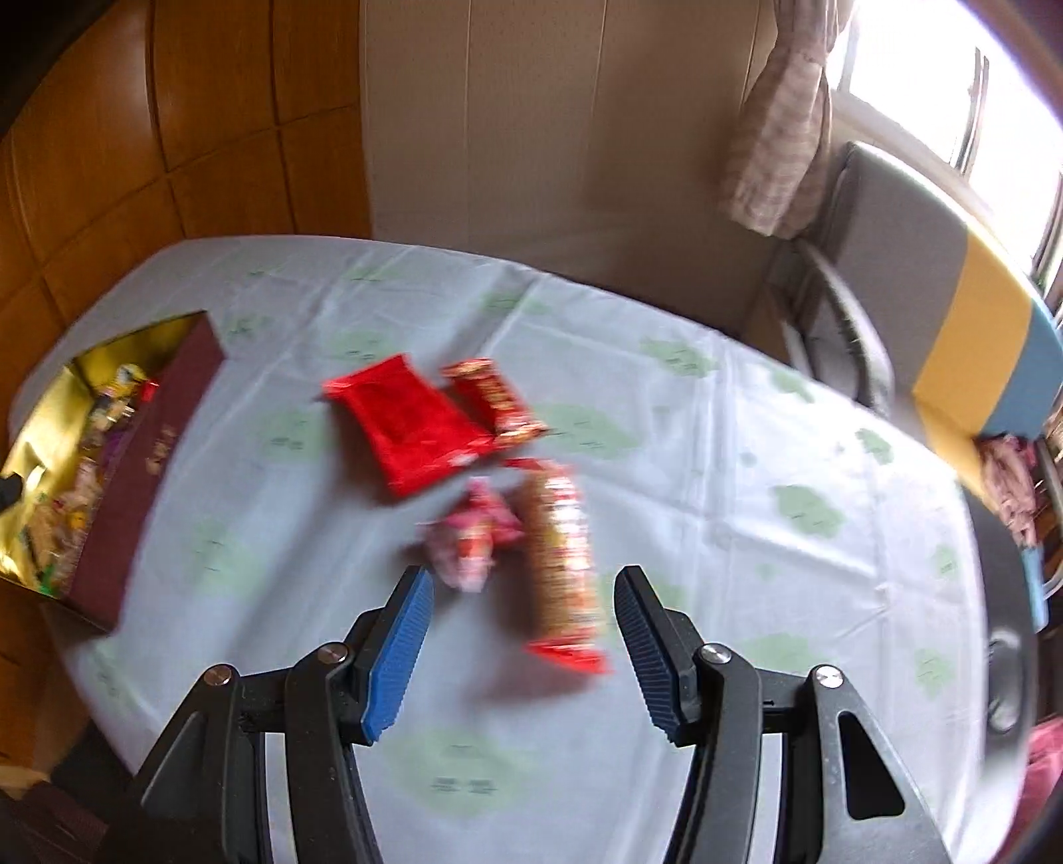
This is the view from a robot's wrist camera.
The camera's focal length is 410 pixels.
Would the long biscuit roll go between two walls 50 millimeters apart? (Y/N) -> Y
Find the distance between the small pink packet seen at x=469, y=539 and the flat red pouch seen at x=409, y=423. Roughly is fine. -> About 89 millimeters
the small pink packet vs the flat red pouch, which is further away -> The flat red pouch
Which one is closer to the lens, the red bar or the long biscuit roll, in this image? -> The long biscuit roll
